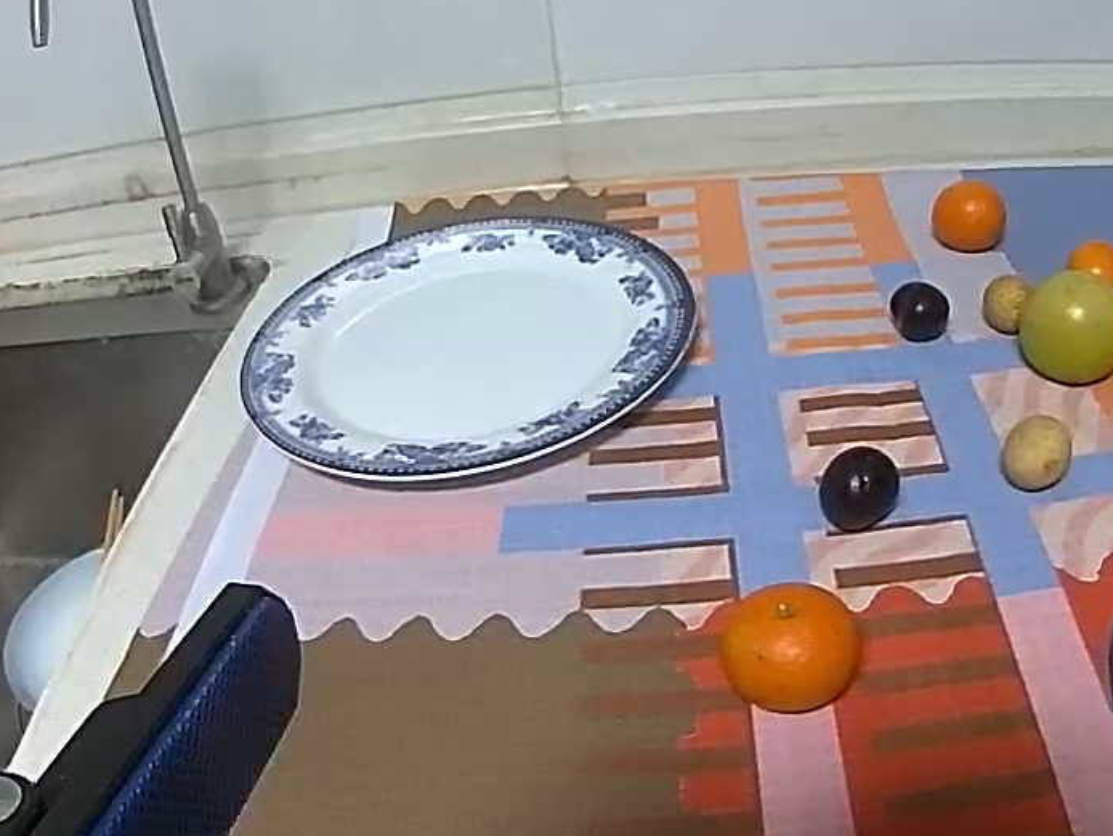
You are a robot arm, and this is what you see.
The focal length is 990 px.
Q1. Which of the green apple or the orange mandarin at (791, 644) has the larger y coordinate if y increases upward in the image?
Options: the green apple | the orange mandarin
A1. the green apple

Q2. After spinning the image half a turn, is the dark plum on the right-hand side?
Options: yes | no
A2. no

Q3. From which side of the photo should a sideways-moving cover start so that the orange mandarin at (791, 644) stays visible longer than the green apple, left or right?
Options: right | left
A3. right

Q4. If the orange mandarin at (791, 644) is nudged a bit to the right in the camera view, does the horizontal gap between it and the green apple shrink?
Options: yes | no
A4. yes

